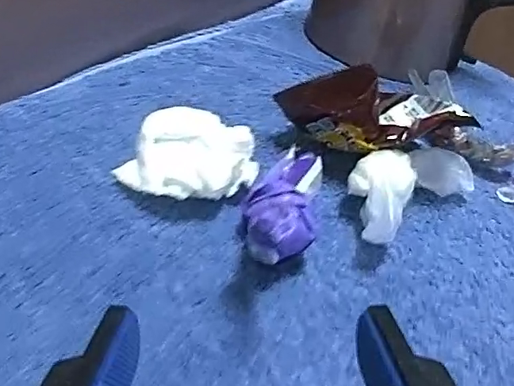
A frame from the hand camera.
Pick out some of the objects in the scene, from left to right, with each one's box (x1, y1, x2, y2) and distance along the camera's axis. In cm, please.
white crumpled tissue: [113, 106, 259, 199], 24.2 cm
purple candy wrapper: [240, 149, 321, 265], 20.6 cm
brown plastic snack wrapper: [274, 64, 479, 154], 26.5 cm
white crumpled tissue: [347, 148, 474, 245], 24.4 cm

